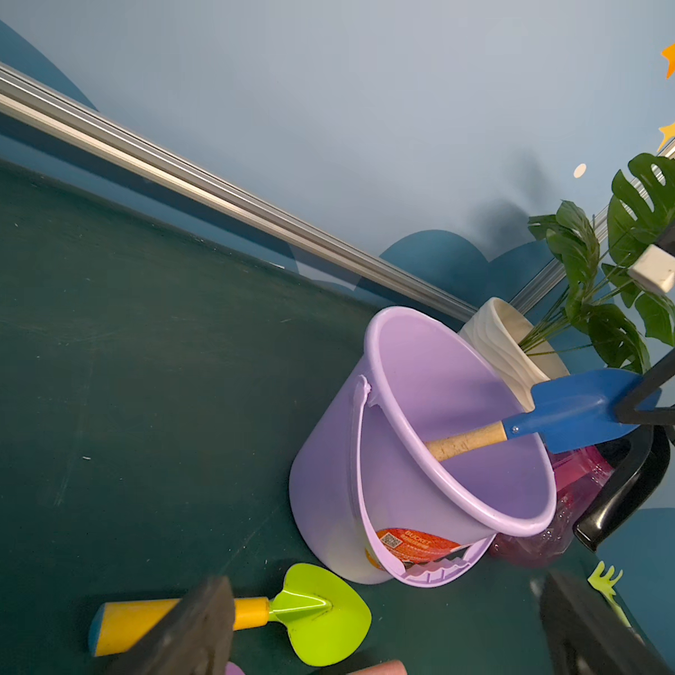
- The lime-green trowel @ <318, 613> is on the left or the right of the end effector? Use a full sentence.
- Relative to the gripper, the lime-green trowel @ <318, 613> is on the left.
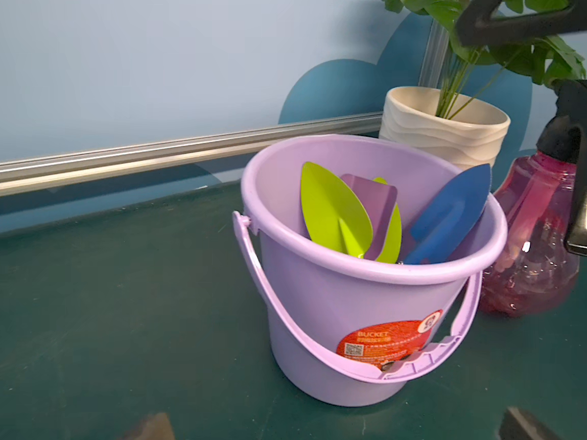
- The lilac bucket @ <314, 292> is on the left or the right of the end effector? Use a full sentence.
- Relative to the gripper, the lilac bucket @ <314, 292> is on the left.
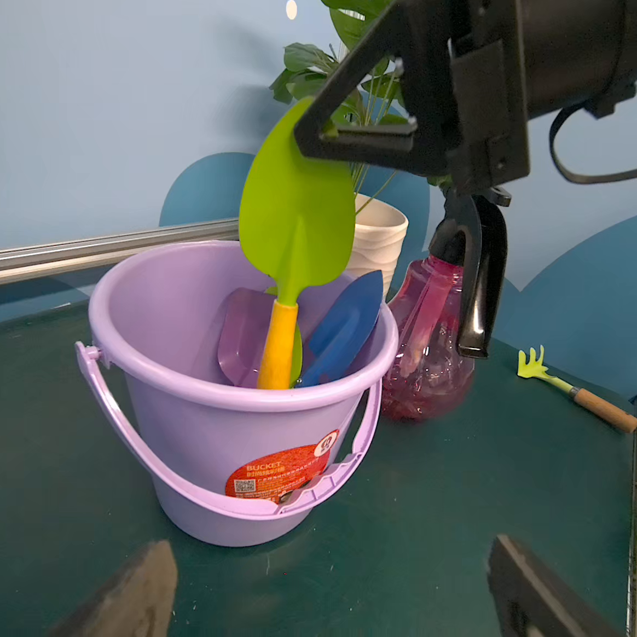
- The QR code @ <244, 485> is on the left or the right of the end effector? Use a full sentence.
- Relative to the gripper, the QR code @ <244, 485> is on the left.
